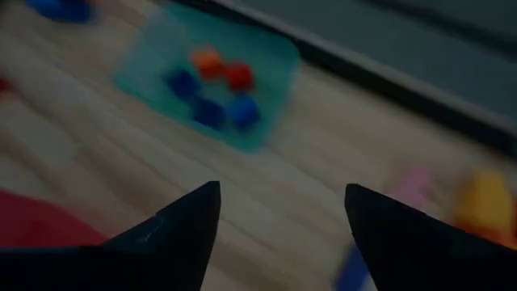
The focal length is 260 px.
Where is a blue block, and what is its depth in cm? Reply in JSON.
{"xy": [243, 110], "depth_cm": 30.2}
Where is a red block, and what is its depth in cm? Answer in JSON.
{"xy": [239, 75], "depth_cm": 31.8}
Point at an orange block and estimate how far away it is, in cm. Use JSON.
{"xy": [205, 57], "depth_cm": 32.7}
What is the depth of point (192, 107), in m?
0.340
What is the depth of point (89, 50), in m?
0.391
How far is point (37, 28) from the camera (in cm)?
41.3
